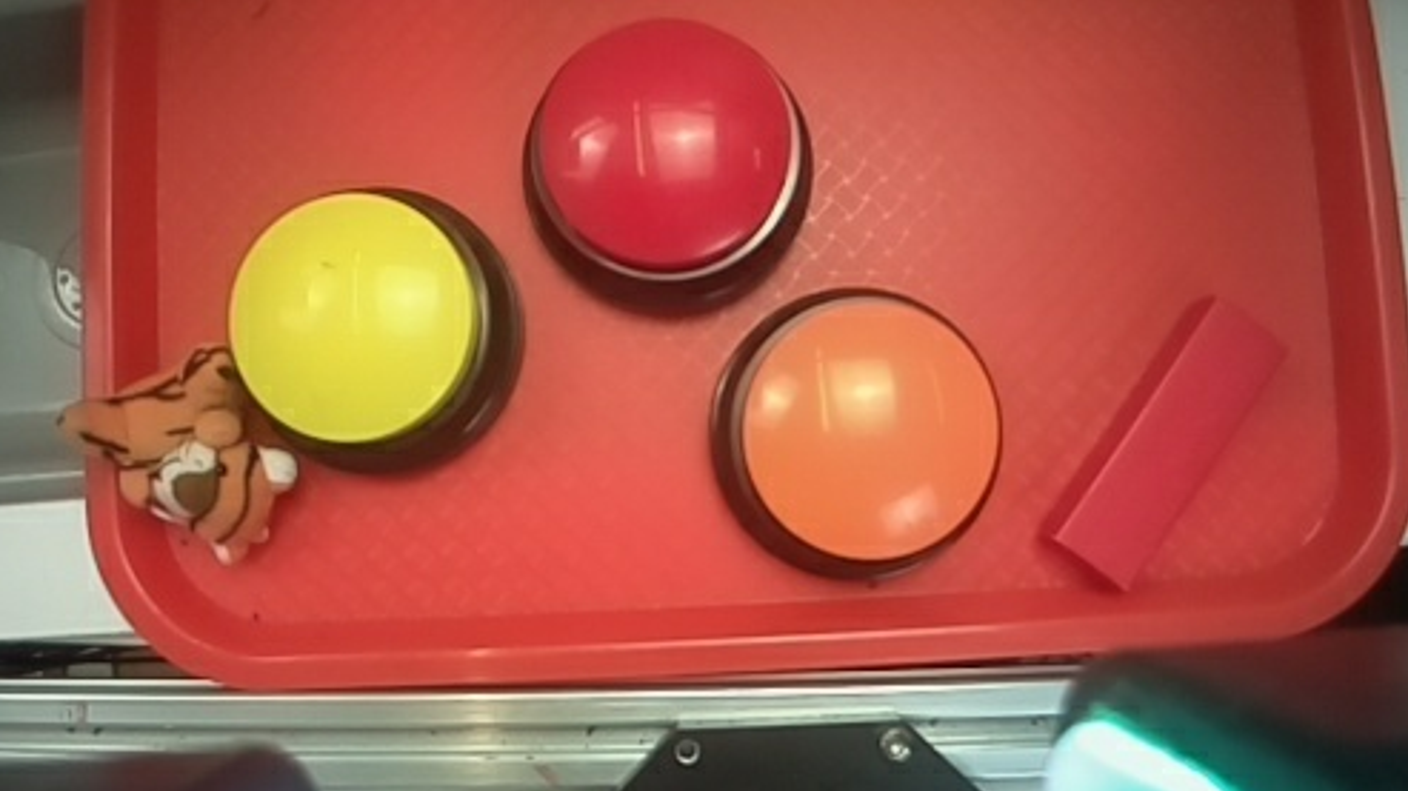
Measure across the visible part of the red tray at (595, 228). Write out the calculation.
Physical size: about 43.0 cm
Opposite edges: (87, 228), (1395, 228)
Apparent size = 1395 - 87 = 1308 px
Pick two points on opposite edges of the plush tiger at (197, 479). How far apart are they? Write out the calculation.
Physical size: about 6.3 cm
Opposite edges: (141, 384), (243, 556)
Apparent size = sqrt((243 - 141)^2 + (556 - 384)^2) = 200 px
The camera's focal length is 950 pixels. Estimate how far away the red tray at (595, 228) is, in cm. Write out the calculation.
Depth = focal length * physical size / apparent size = 950 * 43.0 / 1308 = 31.2 cm
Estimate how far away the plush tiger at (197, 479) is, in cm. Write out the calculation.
Depth = focal length * physical size / apparent size = 950 * 6.3 / 200 = 29.9 cm
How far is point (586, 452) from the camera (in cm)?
30.2
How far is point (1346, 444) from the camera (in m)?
0.31
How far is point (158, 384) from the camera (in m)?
0.29
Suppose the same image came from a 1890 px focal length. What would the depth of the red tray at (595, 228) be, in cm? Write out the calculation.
Depth = focal length * physical size / apparent size = 1890 * 43.0 / 1308 = 62.1 cm
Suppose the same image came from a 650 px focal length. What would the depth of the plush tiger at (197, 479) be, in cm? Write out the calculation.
Depth = focal length * physical size / apparent size = 650 * 6.3 / 200 = 20.5 cm
